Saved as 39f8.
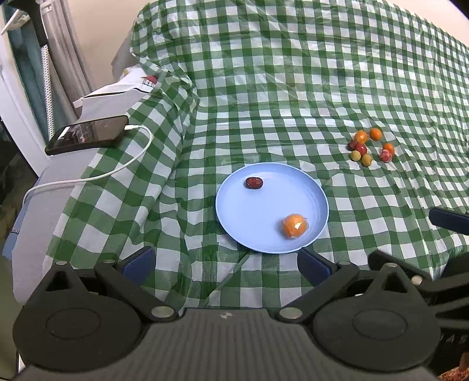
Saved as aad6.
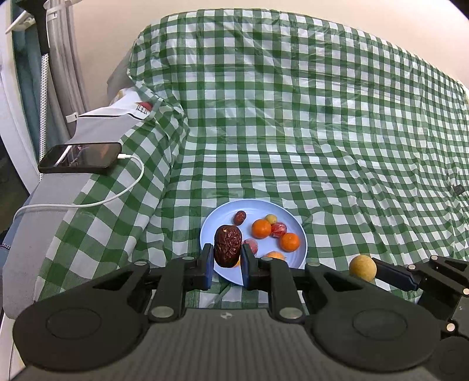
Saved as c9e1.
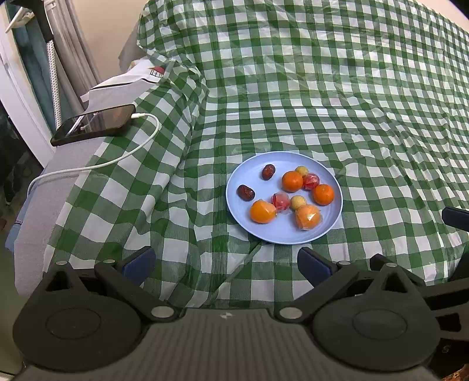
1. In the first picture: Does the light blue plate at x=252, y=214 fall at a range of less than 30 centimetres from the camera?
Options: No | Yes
No
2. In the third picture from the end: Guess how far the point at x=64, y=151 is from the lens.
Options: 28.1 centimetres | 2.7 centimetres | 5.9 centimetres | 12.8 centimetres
28.1 centimetres
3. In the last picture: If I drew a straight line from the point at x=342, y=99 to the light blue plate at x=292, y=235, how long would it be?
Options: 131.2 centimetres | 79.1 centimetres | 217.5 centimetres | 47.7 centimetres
47.7 centimetres
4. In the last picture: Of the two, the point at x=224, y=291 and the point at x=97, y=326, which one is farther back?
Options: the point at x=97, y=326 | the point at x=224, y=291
the point at x=224, y=291
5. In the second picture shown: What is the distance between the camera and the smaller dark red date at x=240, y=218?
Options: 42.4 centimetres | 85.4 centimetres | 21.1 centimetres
42.4 centimetres
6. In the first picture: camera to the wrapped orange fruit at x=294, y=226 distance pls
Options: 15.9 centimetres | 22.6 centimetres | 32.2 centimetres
32.2 centimetres
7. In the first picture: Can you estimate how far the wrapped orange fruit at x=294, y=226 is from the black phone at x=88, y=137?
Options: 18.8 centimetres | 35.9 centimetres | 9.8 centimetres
35.9 centimetres
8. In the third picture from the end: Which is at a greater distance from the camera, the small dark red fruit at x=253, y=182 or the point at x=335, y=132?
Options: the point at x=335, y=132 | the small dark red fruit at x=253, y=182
the point at x=335, y=132
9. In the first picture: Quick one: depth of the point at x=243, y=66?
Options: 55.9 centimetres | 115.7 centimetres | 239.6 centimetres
55.9 centimetres
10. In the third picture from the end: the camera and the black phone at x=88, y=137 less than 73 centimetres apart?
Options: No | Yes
Yes
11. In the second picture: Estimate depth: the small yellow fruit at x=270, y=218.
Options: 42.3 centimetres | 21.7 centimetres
42.3 centimetres
